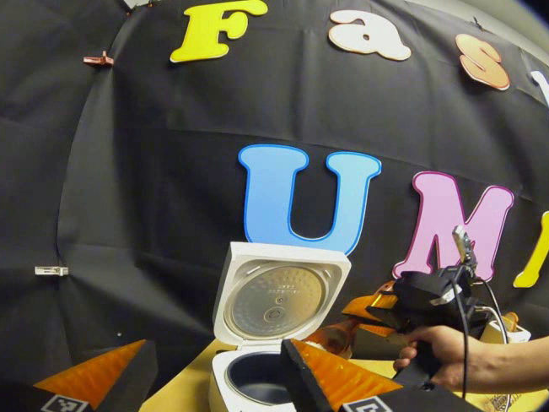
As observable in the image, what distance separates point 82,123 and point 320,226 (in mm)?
714

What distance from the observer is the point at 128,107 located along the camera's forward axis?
0.655 meters

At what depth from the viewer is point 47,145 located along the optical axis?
1.557ft

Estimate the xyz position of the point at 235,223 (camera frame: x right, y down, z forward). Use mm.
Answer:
(-95, 48, 655)

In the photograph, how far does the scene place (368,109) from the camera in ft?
1.990

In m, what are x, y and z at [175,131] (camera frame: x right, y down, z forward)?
(-0.252, -0.228, 0.651)

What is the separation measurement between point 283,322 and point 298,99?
0.584m

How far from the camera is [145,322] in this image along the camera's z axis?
27.00 inches

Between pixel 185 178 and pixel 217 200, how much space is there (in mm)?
108

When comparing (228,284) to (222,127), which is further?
(222,127)

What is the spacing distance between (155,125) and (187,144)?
4.84 inches

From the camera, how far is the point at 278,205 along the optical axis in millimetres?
638

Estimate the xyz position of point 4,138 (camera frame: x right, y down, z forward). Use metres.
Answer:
(-0.572, -0.186, 0.346)

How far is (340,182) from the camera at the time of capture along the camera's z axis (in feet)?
2.025

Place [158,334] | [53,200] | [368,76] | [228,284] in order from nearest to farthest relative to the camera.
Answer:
[228,284] → [53,200] → [368,76] → [158,334]

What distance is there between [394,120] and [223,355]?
0.715 meters

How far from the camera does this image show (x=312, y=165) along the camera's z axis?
2.044 ft

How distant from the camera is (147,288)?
69.7 centimetres

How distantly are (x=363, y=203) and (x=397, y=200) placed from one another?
0.088 metres

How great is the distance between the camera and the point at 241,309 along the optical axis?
1.507ft

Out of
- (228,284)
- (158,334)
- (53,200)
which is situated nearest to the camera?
(228,284)

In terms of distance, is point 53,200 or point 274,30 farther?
point 274,30
